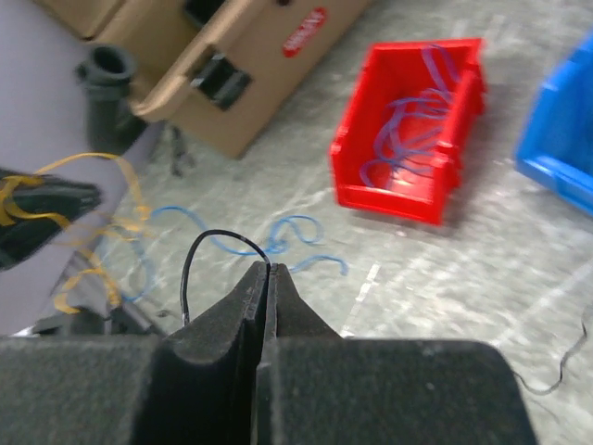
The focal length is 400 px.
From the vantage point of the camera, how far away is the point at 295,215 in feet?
1.716

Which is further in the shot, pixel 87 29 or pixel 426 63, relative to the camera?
pixel 87 29

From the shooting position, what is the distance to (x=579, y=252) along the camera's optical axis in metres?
0.355

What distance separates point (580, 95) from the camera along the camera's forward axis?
0.331m

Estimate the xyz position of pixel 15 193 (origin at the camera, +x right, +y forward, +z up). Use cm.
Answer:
(-19.8, 27.4, 2.0)

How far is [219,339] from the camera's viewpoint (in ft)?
0.254

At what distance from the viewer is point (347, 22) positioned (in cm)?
57.0

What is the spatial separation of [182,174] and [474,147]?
17.70 inches

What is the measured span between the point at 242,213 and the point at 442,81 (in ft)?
1.001

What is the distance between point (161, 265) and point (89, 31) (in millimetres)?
371

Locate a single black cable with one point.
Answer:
(186, 269)

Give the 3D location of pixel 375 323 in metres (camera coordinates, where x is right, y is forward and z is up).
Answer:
(0.082, 0.423, -0.105)

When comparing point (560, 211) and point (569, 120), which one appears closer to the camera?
point (569, 120)

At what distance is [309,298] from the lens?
0.472 m

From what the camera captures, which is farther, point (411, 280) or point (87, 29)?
point (87, 29)

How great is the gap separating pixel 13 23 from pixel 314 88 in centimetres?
44.6

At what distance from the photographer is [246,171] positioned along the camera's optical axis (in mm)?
594

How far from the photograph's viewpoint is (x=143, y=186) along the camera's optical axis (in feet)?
2.352
